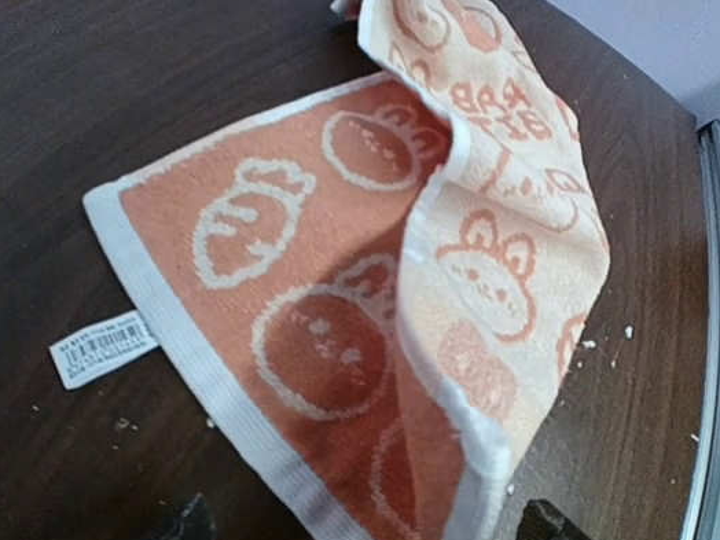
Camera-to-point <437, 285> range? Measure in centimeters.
14.0 centimeters
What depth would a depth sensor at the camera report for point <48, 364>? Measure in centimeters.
12.2 centimeters
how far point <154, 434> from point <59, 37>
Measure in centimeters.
21.9 centimeters
